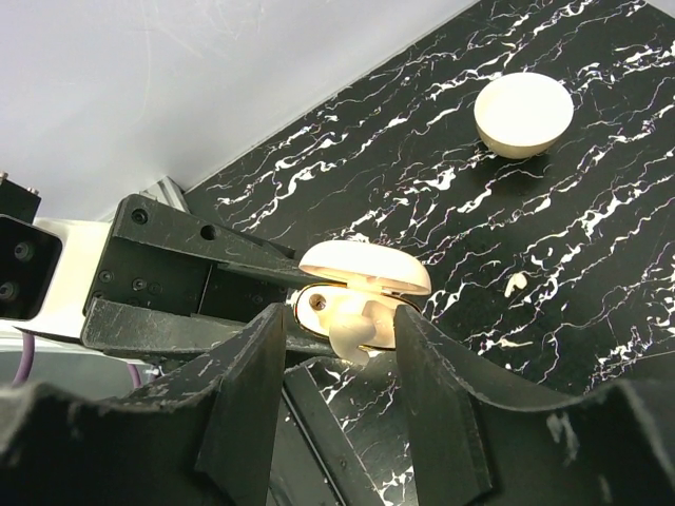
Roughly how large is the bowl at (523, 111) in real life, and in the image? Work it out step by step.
Actual size ≈ 11.6 cm
Edge pixels: (479, 135), (566, 92)
Size in pixels = √((566 - 479)² + (135 - 92)²) = 97 px
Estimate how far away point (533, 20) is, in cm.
64.0
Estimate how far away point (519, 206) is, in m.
0.530
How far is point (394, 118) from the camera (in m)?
0.624
